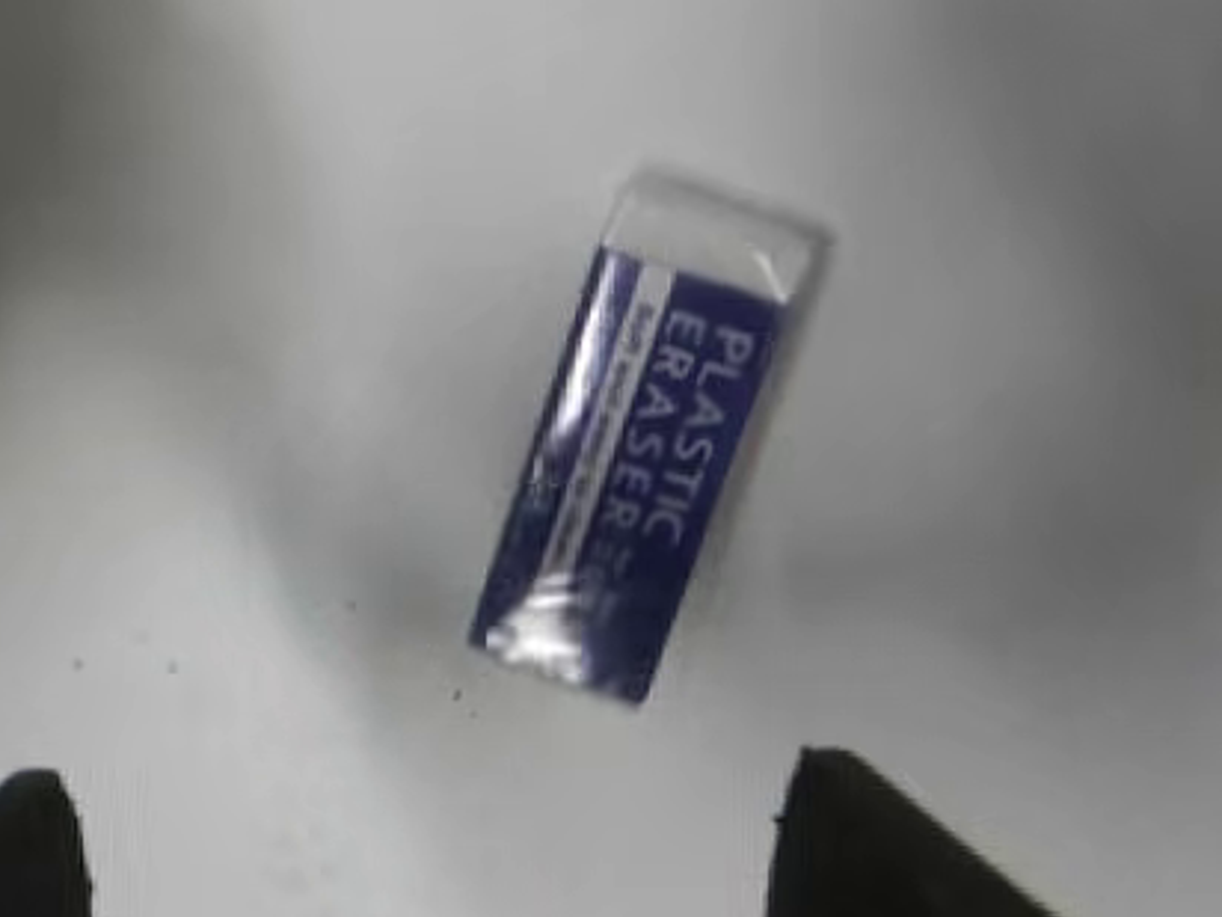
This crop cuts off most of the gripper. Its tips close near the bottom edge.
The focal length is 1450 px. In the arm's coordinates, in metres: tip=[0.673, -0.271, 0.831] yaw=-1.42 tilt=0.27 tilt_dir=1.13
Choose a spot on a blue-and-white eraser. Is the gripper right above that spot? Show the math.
Blue-and-white eraser: at (698, 277)
Where the gripper would land: (501, 719)
Offset right in the image ≈ 0.018 m
Offset up in the image ≈ 0.048 m
Image right, in the arm's axes = (cos(yaw), sin(yaw)) = (cos(-1.42), sin(-1.42)) = (0.150, -0.989)
Image up, in the arm's axes = (-sin(yaw), cos(yaw)) = (0.989, 0.150)
Move = offset right × image right + offset up × image up = 0.018 × (0.150, -0.989) + 0.048 × (0.989, 0.150) = (0.050, -0.011) m
Goal = tip + move = (0.673, -0.271) + (0.050, -0.011) = (0.723, -0.282) m
Distance to move = √(0.050² + (-0.011)²) = 0.051 m
Lined up (within 0.02 m)? 0.051 ≥ 0.02, so no
